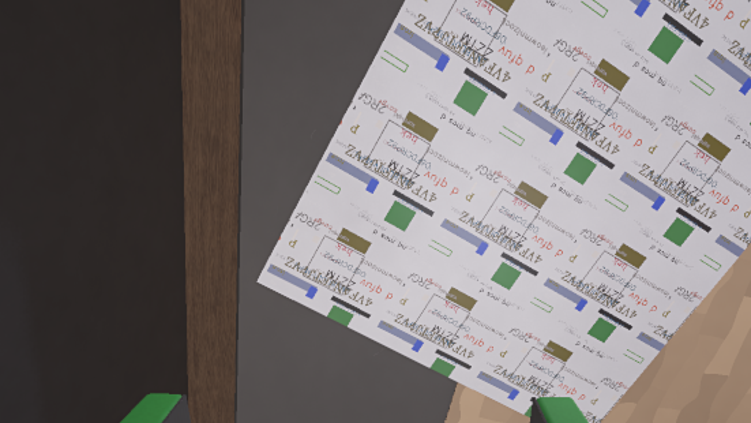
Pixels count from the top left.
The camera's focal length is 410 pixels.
Operator: Figure out the three-component gripper-frame offset to the sheet of paper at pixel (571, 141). Report lengths in meters. A rough figure will do. Reply in plain English.
Robot: 0.09 m right, 0.06 m up and 0.12 m forward in the gripper frame.
Operator: Should you shift left or right to be lined up with the spot at pixel (510, 300)? Tell me briefly.
Robot: I'd say right.
Operator: vertical offset of the spot at pixel (644, 158) from the tool axis in the gripper's frame? Report lengths in meters. A rough figure will do. Tell me briefly.
Robot: Should be 0.05 m up.
Operator: How far left or right should I steer the arm to line up with the spot at pixel (644, 158)? Report lengths in meters. A rough figure will do. Tell me briefly.
Robot: Should be 0.13 m right.
Operator: If the end effector travels 0.2 m straight along where it's pointed, does it stop short of the spot at pixel (644, 158)? Write 1 for yes and 0 for no.
Robot: 0
